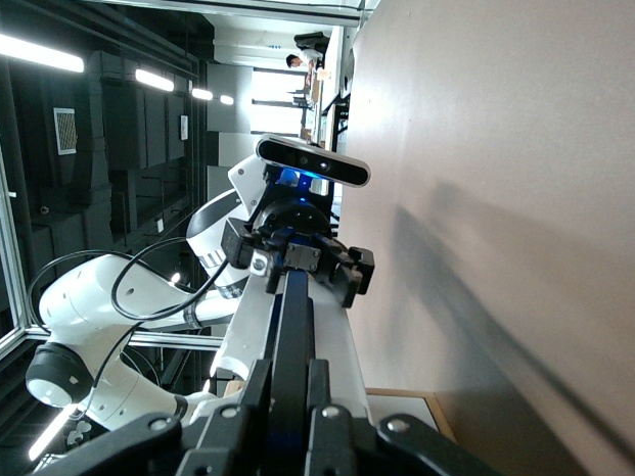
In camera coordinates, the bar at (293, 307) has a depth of 8 inches.
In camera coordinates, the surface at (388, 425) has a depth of 4 inches.
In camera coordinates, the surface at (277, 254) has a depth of 11 inches.
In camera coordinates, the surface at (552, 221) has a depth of 9 inches.
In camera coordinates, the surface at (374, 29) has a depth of 36 inches.
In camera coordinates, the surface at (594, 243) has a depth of 8 inches.
